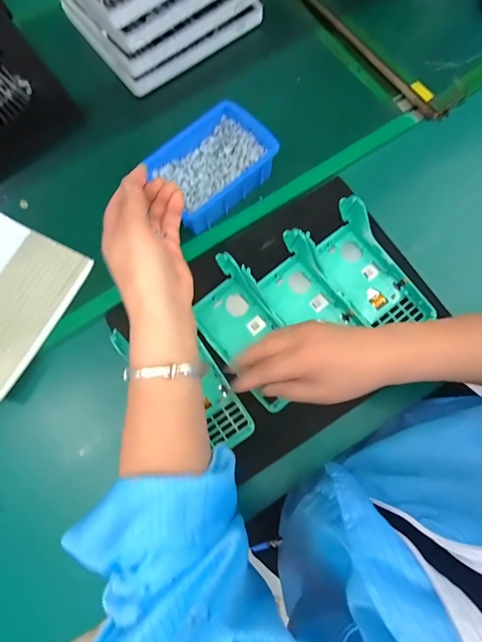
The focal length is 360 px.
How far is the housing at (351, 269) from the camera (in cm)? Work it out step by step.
Edges: (343, 198), (426, 321)
Physical span ~ 17.1 cm
Apparent span = sqrt((426 - 343)**2 + (321 - 198)**2) = 148 px
Distance = focal length * physical span / apparent span = 360 * 17.1 / 148 = 41.6 cm
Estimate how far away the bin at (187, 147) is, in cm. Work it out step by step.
Edges: (182, 219), (279, 144)
Physical span ~ 15.1 cm
Apparent span = sqrt((279 - 182)**2 + (219 - 144)**2) = 123 px
Distance = focal length * physical span / apparent span = 360 * 15.1 / 123 = 44.2 cm
